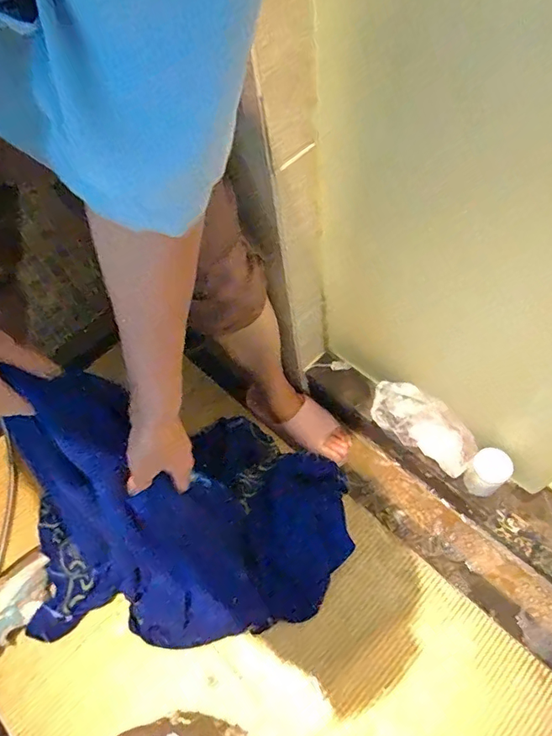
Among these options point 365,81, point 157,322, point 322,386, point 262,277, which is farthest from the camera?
point 322,386

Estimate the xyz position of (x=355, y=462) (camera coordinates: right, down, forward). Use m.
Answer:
(0.157, 0.186, 0.928)

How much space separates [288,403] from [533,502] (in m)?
0.480

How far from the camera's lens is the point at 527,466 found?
73.1 cm

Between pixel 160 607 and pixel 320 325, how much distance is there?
536 mm

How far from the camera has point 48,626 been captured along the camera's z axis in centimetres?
82.3

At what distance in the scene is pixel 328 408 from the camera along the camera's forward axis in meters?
0.995

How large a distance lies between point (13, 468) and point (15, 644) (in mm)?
327

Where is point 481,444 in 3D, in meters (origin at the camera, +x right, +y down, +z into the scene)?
(0.341, 0.127, 0.776)

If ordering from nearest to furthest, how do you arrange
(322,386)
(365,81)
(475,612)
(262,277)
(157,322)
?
(157,322) → (365,81) → (262,277) → (475,612) → (322,386)

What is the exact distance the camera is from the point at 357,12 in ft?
1.439

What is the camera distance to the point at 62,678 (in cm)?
80.0

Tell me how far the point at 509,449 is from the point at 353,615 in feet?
1.239

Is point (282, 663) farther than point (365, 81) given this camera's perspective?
Yes

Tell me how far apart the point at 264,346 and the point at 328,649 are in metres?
0.513

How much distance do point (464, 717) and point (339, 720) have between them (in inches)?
7.42

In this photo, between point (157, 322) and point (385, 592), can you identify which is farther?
point (385, 592)

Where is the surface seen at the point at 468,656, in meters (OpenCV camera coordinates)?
(0.304, 0.455, 0.720)

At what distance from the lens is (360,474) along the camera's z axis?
91.5cm

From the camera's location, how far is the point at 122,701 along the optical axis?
775 millimetres

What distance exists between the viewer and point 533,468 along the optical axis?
0.724m

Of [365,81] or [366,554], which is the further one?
[366,554]

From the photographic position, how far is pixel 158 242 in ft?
1.289
